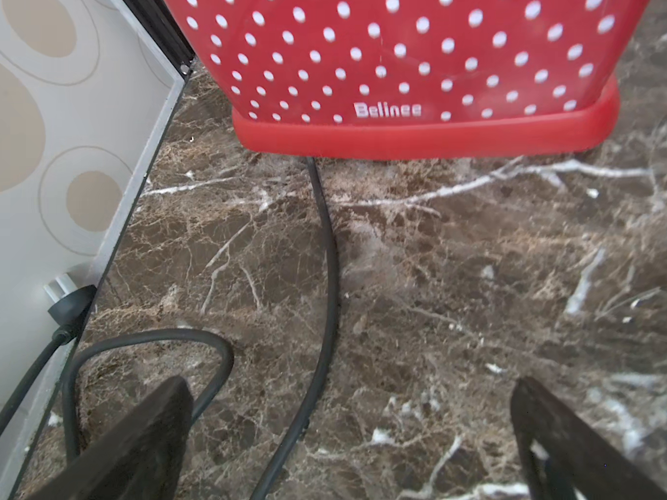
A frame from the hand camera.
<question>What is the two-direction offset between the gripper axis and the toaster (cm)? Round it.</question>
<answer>2 centimetres to the right; 9 centimetres up</answer>
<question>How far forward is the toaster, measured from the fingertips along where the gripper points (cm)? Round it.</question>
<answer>12 centimetres</answer>
